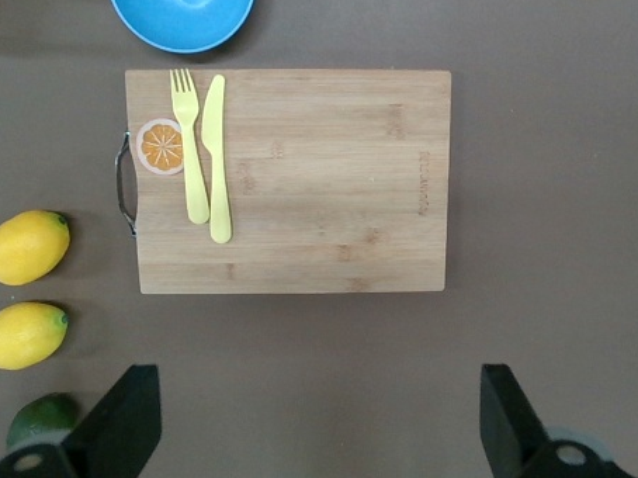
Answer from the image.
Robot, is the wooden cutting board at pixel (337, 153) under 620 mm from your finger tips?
Yes
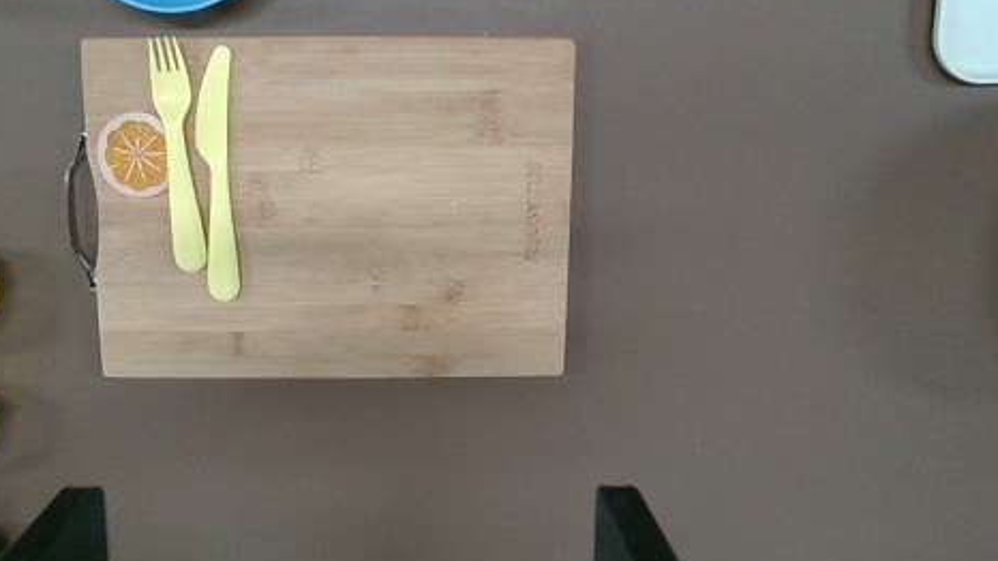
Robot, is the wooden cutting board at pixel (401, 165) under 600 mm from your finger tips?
Yes
